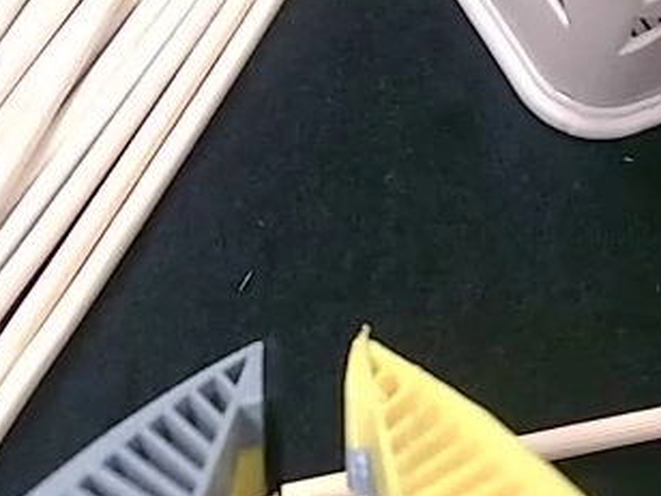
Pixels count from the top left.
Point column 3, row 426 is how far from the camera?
Approximately 0.185m.
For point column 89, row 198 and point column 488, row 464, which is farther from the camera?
The more distant is point column 89, row 198.
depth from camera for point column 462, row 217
That's 0.209m.
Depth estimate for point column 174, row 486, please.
0.102m.
